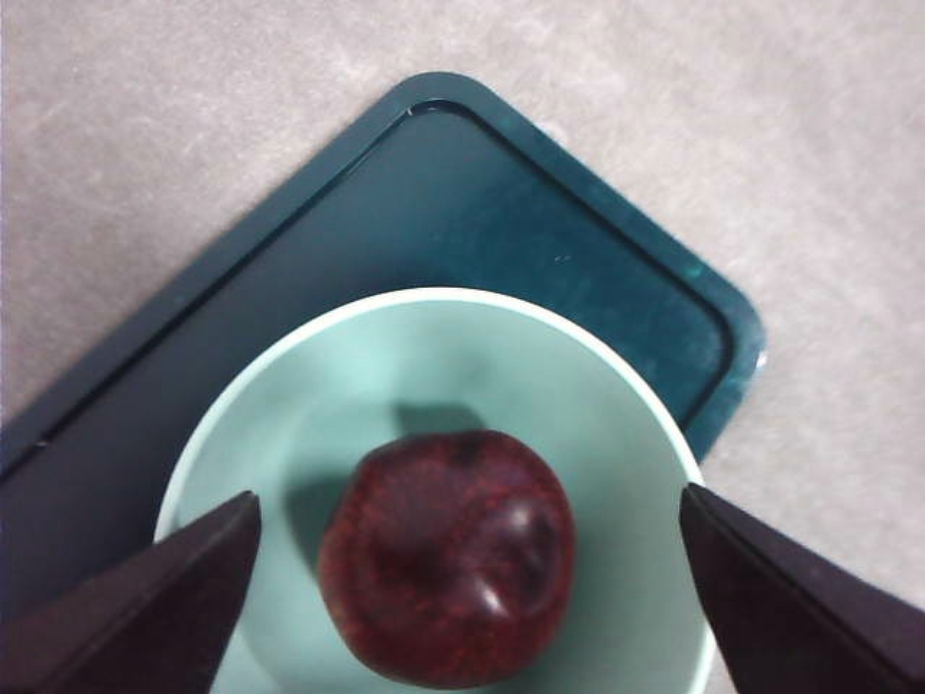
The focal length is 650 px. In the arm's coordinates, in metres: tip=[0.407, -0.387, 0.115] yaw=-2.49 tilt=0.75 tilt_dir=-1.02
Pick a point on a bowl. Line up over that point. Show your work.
Bowl: at (434, 349)
Where the gripper would land: (470, 519)
Error right in the image ≈ -0.008 m
Error up in the image ≈ 0.049 m
Image right, in the arm's axes = (cos(yaw), sin(yaw)) = (cos(-2.49), sin(-2.49)) = (-0.795, -0.606)
Image up, in the arm's axes = (-sin(yaw), cos(yaw)) = (0.606, -0.795)
Move = error right × image right + error up × image up = -0.008 × (-0.795, -0.606) + 0.049 × (0.606, -0.795) = (0.036, -0.034) m
Target = tip + move = (0.407, -0.387) + (0.036, -0.034) = (0.443, -0.421) m
Distance to move = √(0.036² + (-0.034)²) = 0.050 m
Lined up before the move (within 0.02 m)? 0.050 ≥ 0.02, so no
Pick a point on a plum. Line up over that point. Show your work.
Plum: at (448, 558)
Where the gripper would land: (470, 519)
Error right in the image ≈ -0.004 m
Error up in the image ≈ -0.008 m
Image right, in the arm's axes = (cos(yaw), sin(yaw)) = (cos(-2.49), sin(-2.49)) = (-0.795, -0.606)
Image up, in the arm's axes = (-sin(yaw), cos(yaw)) = (0.606, -0.795)
Move = error right × image right + error up × image up = -0.004 × (-0.795, -0.606) + (-0.008) × (0.606, -0.795) = (-0.002, 0.009) m
Target = tip + move = (0.407, -0.387) + (-0.002, 0.009) = (0.405, -0.378) m
Distance to move = √((-0.002)² + 0.009²) = 0.009 m
Lined up before the move (within 0.02 m)? 0.009 < 0.02, so yes
